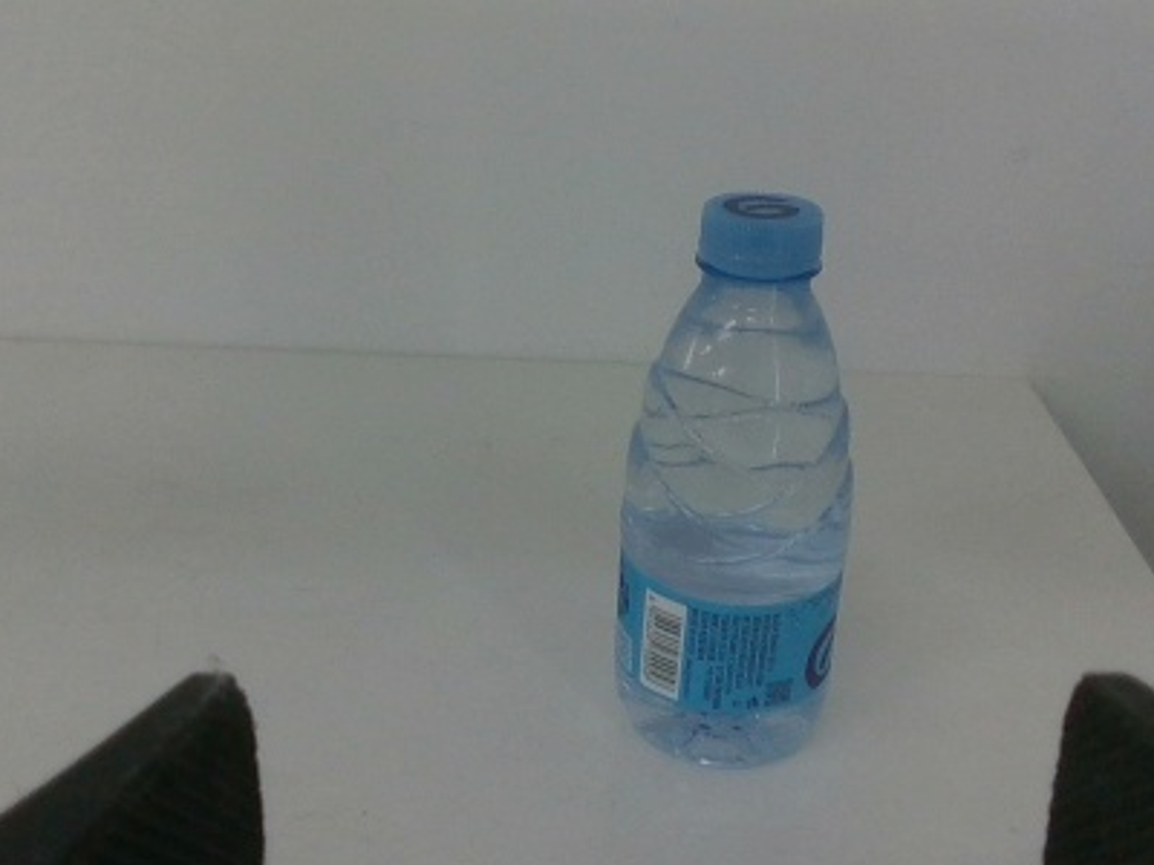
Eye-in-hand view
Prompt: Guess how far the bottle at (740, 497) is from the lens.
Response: 34.9 cm

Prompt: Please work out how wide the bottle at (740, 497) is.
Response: 6.3 cm

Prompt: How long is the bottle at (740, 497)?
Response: 16.4 cm

